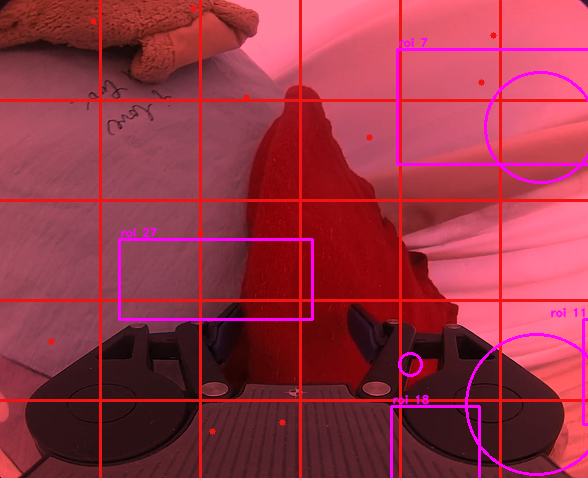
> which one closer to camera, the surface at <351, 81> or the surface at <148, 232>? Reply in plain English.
Going with the surface at <148, 232>.
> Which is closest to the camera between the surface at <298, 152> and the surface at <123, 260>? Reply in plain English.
The surface at <123, 260> is closer to the camera.
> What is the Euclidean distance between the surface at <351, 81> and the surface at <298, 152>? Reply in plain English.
Just about 7.1 inches.
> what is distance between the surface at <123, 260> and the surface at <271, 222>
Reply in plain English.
Approximately 3.0 inches.
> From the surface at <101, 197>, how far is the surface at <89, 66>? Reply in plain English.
3.8 inches or so.
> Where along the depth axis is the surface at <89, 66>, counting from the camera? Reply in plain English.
Looks like 4.4 inches.
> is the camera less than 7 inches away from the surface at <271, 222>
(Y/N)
Y.
